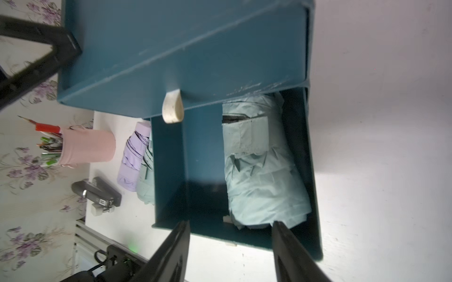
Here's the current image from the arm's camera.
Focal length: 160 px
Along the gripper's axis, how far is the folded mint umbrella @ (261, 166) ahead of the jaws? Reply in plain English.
Projected onto the approach axis, the distance from the fingertips to the folded mint umbrella @ (261, 166) comes to 56 mm.
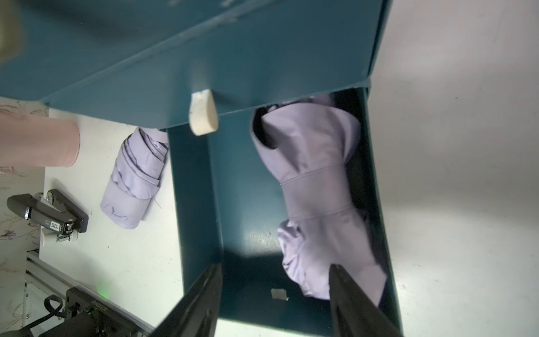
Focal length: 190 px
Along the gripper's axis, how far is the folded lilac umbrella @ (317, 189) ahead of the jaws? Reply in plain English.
Projected onto the approach axis, the distance from the fingertips to the folded lilac umbrella @ (317, 189) comes to 50 mm.
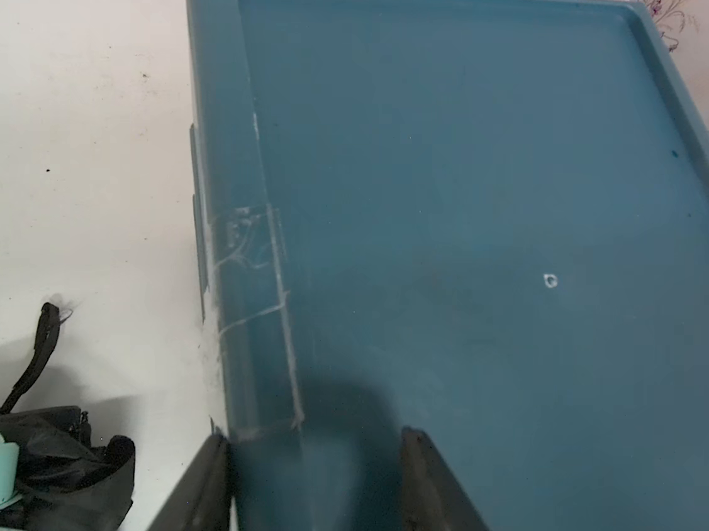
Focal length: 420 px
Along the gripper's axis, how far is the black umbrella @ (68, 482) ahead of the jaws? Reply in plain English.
Projected onto the approach axis, the distance from the fingertips to the black umbrella @ (68, 482) comes to 72 mm.
